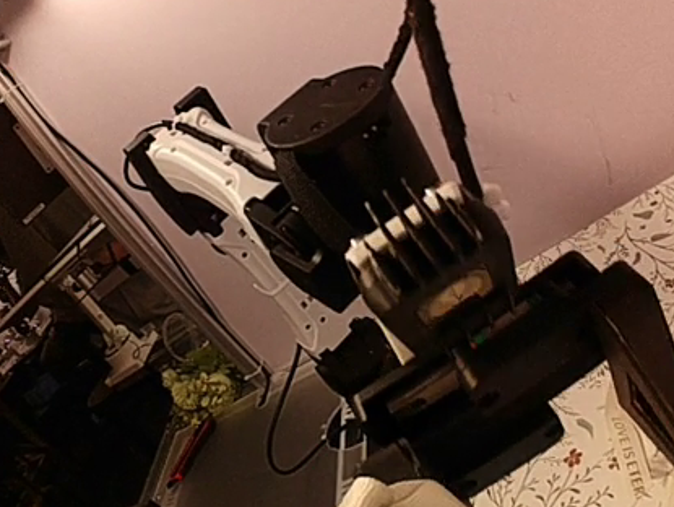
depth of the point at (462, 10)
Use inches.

About 26.6 in.

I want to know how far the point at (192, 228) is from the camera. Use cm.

Maybe 52.1 cm.

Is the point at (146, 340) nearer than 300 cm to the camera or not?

Yes

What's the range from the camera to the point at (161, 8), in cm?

The depth is 68.9 cm.

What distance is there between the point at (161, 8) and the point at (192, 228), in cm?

Looks like 37.0 cm.

